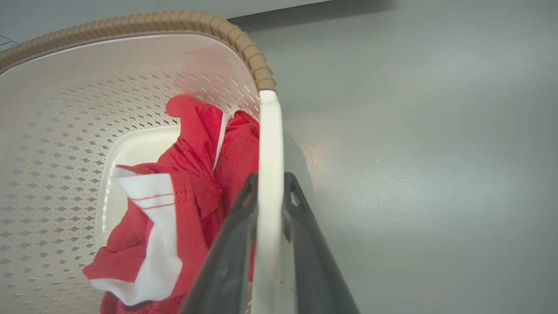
Q1. Say the depth of the spot at pixel <387, 151>. Roughly is fine.
A1. 26cm

Q2. What's the depth of the spot at pixel <423, 22> in this frame? Roughly is fine.
A2. 29cm

Q3. is the spot at pixel <403, 28> further away than 60cm from cam
Reply YES or NO.
A3. NO

Q4. Give me the depth of the spot at pixel <428, 72>. Roughly is fine.
A4. 28cm

Q5. I want to know how far the spot at pixel <508, 101> is from the spot at pixel <387, 151>. Roughly is fine.
A5. 16cm

Q6. I want to know how far the spot at pixel <102, 162> is from the camera. Roughly is fine.
A6. 26cm

Q7. Say how far the spot at pixel <403, 28> is from the spot at pixel <102, 162>. Roughly is fine.
A7. 43cm

Q8. Tell me the distance from the camera to the spot at pixel <508, 101>. Roughly is fine.
A8. 25cm

